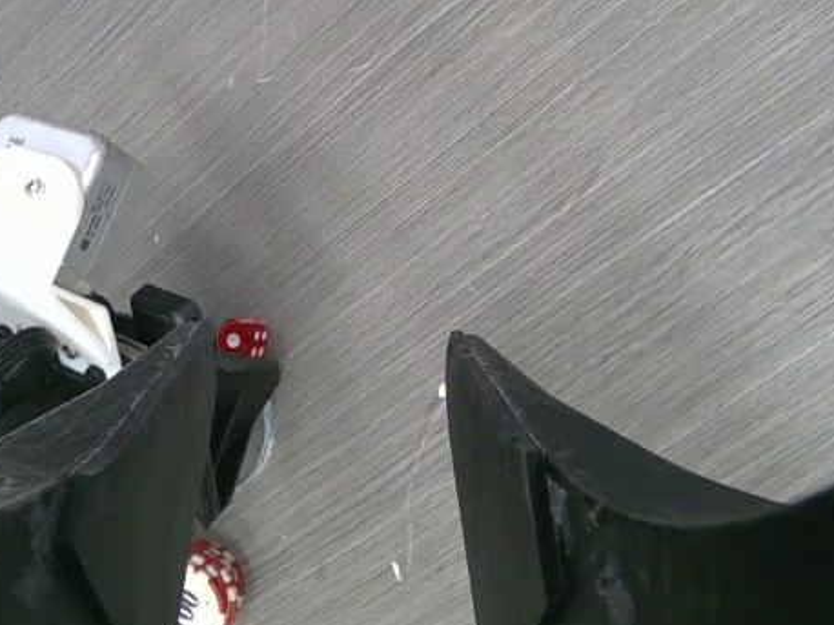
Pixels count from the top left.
Q: how far are the fingertips from the dice at <243, 332>?
21.7 centimeters.
